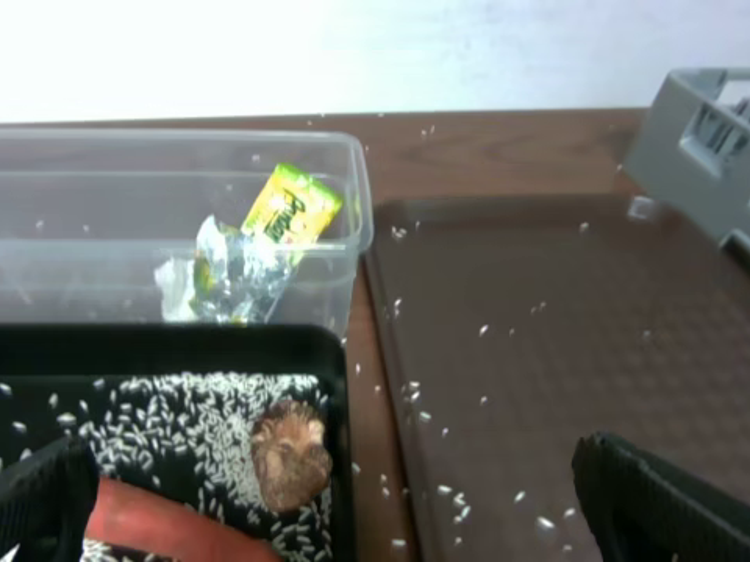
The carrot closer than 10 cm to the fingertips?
nope
